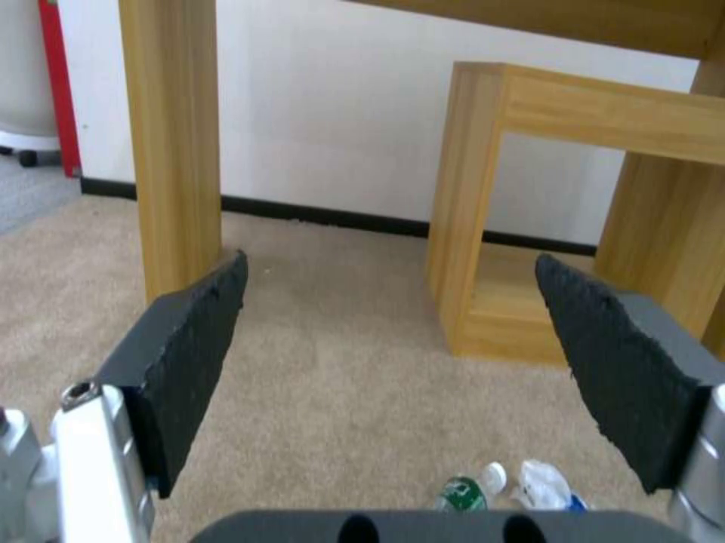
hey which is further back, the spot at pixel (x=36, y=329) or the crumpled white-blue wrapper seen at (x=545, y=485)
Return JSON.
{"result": "spot at pixel (x=36, y=329)"}

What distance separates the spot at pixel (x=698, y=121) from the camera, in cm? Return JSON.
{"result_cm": 70.8}

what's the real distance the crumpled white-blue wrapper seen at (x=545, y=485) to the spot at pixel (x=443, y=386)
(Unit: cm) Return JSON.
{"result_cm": 25.0}

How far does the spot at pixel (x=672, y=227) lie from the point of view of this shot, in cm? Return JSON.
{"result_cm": 88.9}

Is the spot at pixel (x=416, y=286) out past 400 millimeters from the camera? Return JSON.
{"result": true}

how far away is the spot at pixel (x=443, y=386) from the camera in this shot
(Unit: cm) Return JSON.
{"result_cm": 75.4}

